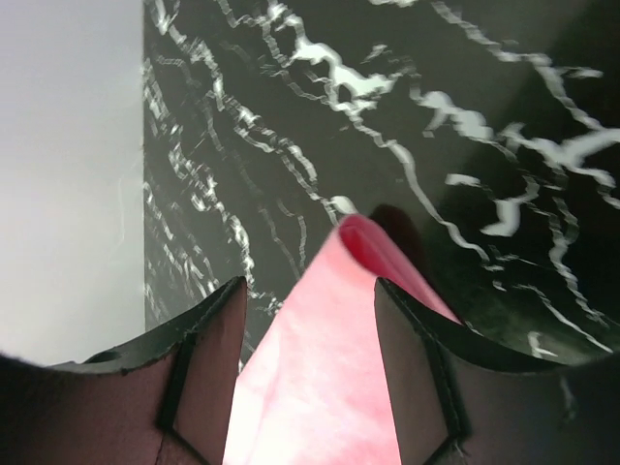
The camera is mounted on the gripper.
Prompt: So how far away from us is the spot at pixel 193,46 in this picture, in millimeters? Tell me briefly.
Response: Its depth is about 274 mm.

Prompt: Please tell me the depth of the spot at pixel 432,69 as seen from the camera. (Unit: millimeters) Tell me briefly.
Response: 136 mm or so.

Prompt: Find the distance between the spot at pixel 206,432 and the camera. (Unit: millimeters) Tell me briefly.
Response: About 94 mm.

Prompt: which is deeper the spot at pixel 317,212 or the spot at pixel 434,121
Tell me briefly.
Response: The spot at pixel 317,212 is farther.

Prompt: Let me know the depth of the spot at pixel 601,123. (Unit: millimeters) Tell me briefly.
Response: The spot at pixel 601,123 sits about 102 mm away.

